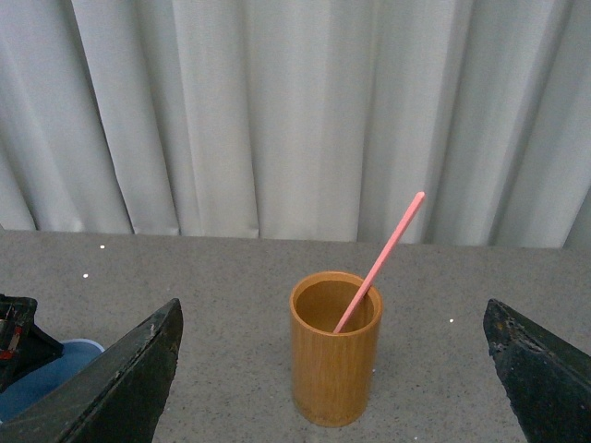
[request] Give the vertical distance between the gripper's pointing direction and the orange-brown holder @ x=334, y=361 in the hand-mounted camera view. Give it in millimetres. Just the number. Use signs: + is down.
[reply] 179
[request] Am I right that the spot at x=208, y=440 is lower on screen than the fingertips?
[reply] yes
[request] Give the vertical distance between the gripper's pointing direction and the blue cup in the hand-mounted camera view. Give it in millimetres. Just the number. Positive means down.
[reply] 204
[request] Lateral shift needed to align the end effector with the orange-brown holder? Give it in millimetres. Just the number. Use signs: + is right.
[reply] 24
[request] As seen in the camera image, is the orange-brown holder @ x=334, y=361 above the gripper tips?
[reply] no
